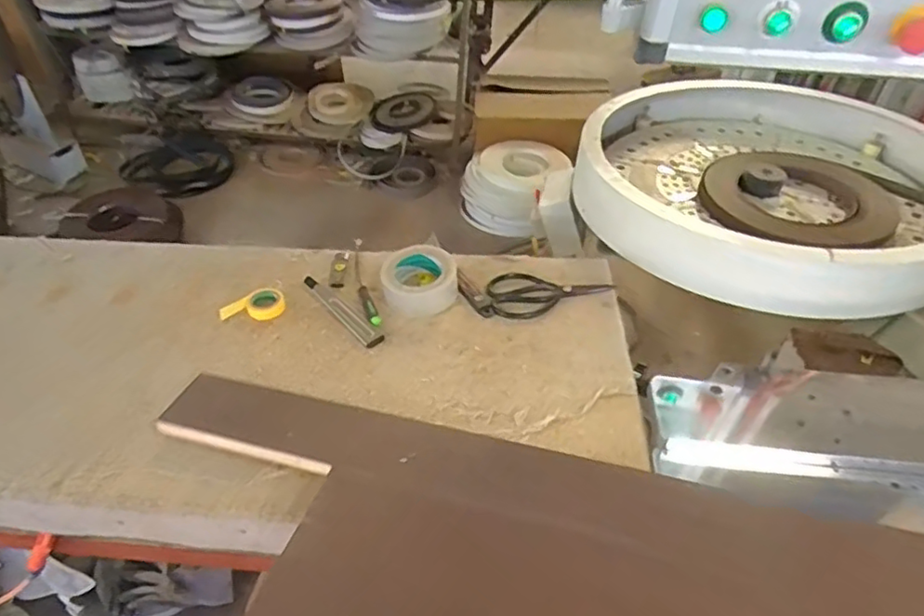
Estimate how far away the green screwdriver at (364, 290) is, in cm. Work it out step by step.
Edge pixels: (355, 239), (378, 328)
Physical size across the line of sight ≈ 14.3 cm
Size in pixels = sqrt((378 - 355)^2 + (328 - 239)^2) = 92 px
Focal length ≈ 620 px
Distance = focal length * physical size / size in pixels = 620 * 14.3 / 92 = 96.4 cm
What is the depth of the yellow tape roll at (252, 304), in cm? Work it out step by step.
Edge pixels: (219, 308), (285, 308)
Physical size across the line of sight ≈ 10.0 cm
Size in pixels = 285 - 219 = 66 px
Distance = focal length * physical size / size in pixels = 620 * 10.0 / 66 = 93.9 cm
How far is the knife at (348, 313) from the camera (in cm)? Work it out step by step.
Edge pixels: (303, 279), (378, 344)
Physical size across the line of sight ≈ 15.0 cm
Size in pixels = sqrt((378 - 303)^2 + (344 - 279)^2) = 99 px
Distance = focal length * physical size / size in pixels = 620 * 15.0 / 99 = 93.9 cm
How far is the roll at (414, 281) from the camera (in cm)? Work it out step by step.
Edge pixels: (380, 281), (458, 281)
Physical size across the line of sight ≈ 11.8 cm
Size in pixels = 458 - 380 = 78 px
Distance = focal length * physical size / size in pixels = 620 * 11.8 / 78 = 93.8 cm
